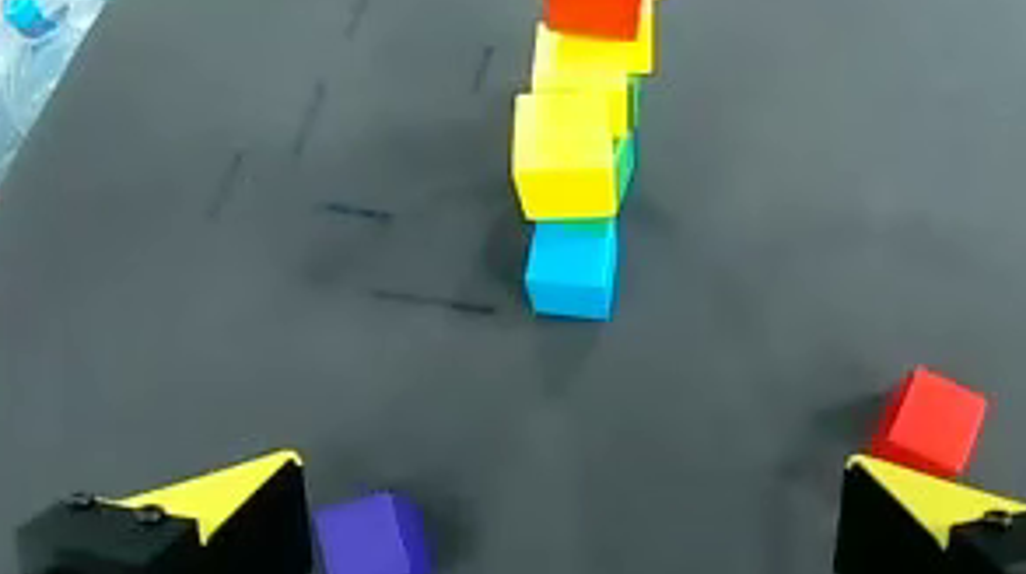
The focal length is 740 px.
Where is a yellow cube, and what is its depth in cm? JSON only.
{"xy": [562, 131], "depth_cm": 22.6}
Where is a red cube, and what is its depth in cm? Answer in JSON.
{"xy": [929, 428], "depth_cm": 22.3}
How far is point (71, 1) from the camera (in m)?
1.067
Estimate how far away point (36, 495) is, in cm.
26.0
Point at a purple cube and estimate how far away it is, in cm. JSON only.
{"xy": [369, 533], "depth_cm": 22.4}
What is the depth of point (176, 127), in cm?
36.5
